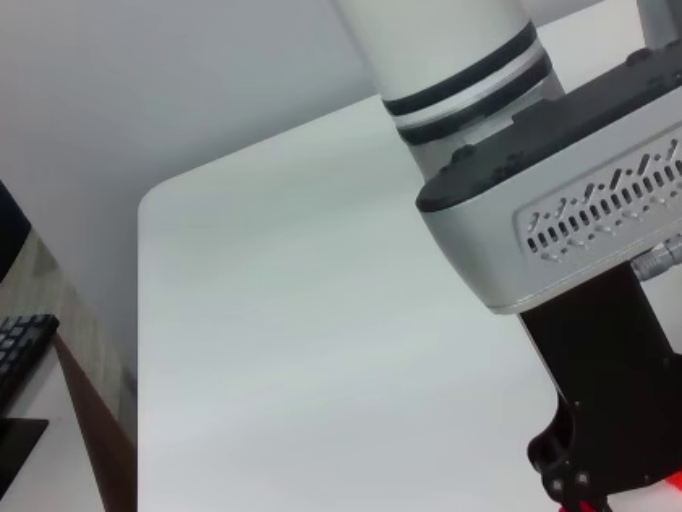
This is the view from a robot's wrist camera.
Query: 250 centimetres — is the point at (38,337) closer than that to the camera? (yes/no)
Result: yes
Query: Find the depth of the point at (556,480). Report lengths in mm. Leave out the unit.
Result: 369
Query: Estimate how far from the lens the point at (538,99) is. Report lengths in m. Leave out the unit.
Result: 0.336
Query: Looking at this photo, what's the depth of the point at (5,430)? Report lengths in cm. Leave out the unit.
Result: 96.7
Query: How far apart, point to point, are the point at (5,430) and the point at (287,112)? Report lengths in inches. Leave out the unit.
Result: 17.1
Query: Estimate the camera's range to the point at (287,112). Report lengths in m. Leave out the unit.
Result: 0.830
